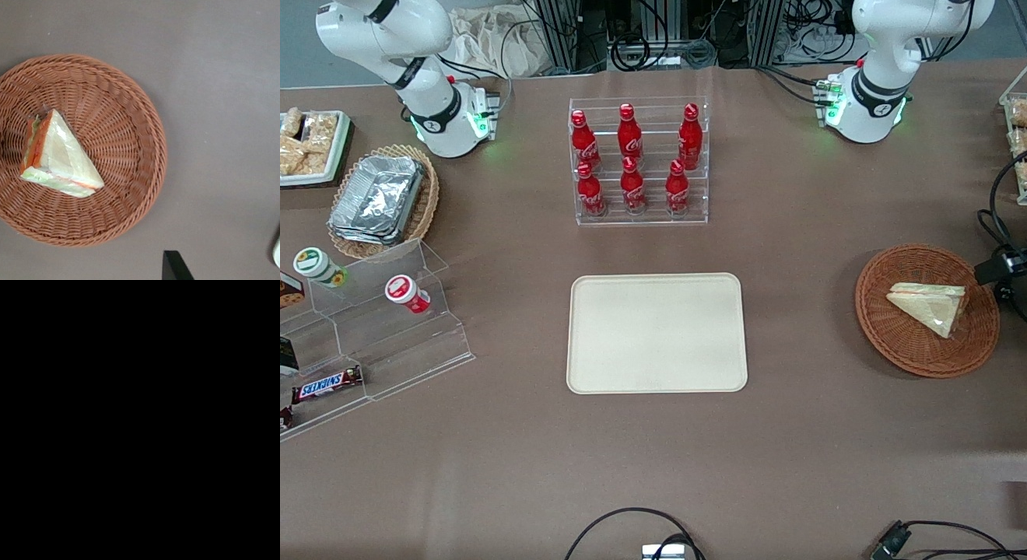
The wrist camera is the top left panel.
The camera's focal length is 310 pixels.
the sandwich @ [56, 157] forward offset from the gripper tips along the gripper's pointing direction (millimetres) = 251
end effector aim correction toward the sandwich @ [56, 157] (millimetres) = left: 37 and up: 6
